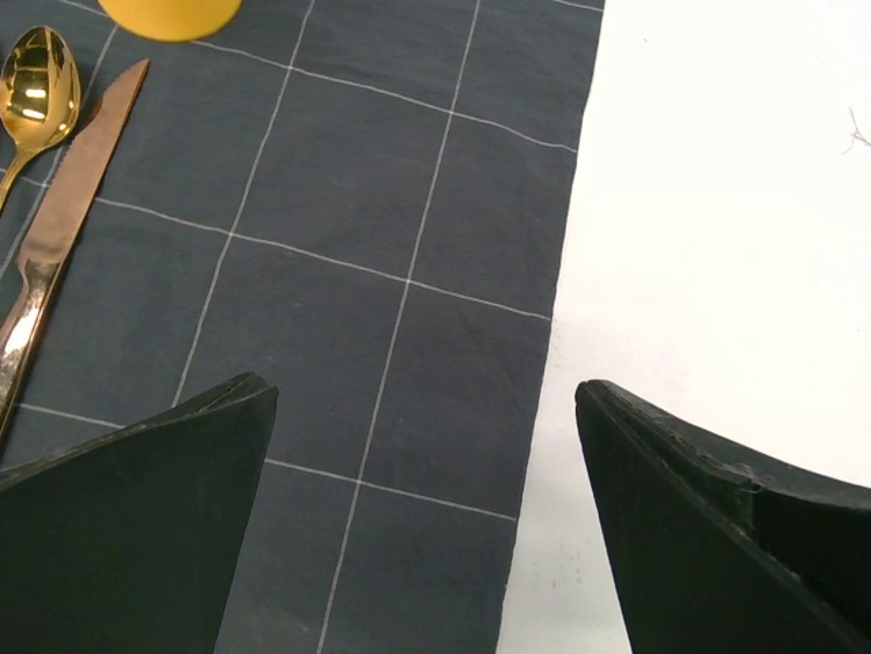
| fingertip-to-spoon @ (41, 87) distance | 229 mm |
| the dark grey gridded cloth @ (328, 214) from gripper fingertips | 142 mm |
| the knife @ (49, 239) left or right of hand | left |
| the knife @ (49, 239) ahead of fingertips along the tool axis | 100 mm |
